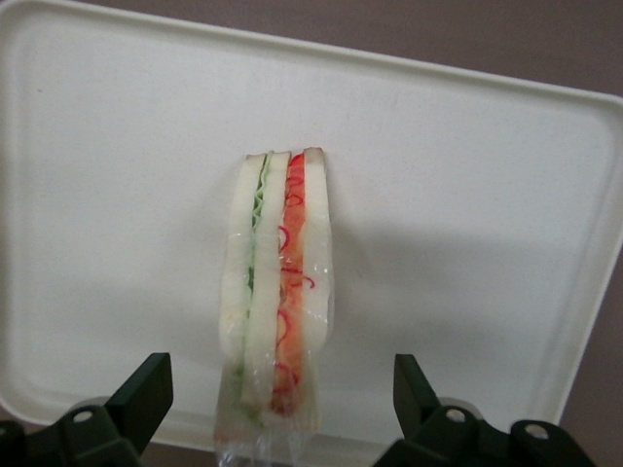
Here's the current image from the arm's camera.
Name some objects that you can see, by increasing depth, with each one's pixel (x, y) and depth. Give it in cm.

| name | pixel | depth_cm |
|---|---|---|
| wrapped sandwich | [276, 291] | 16.7 |
| white tray | [477, 218] | 23.1 |

